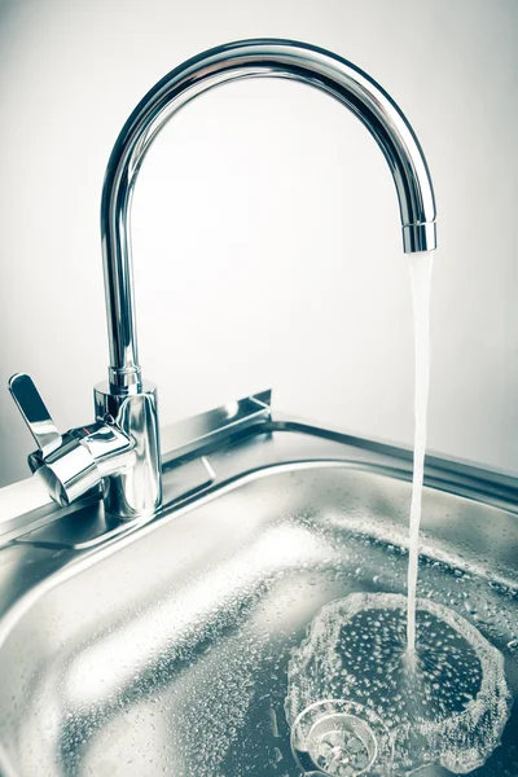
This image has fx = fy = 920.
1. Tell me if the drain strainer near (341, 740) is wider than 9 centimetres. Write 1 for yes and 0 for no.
0
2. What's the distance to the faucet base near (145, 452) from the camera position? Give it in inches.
29.3 inches.
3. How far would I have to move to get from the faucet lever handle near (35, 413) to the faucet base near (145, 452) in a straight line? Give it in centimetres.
11.1 centimetres.
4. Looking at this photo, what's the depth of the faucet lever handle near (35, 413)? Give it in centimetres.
66.4 centimetres.
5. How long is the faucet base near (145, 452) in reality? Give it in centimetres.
10.1 centimetres.
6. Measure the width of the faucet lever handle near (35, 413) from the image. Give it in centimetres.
1.8 centimetres.
